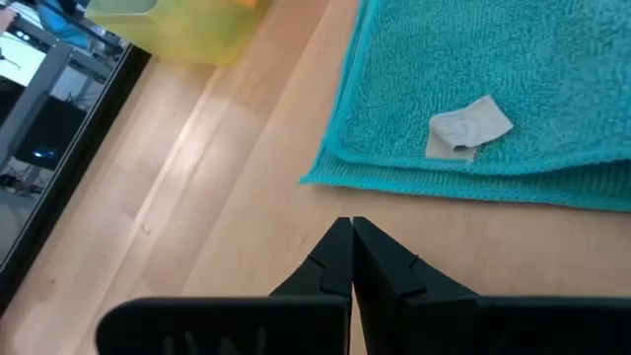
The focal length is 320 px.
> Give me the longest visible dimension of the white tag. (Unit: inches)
Roughly 1.3 inches.
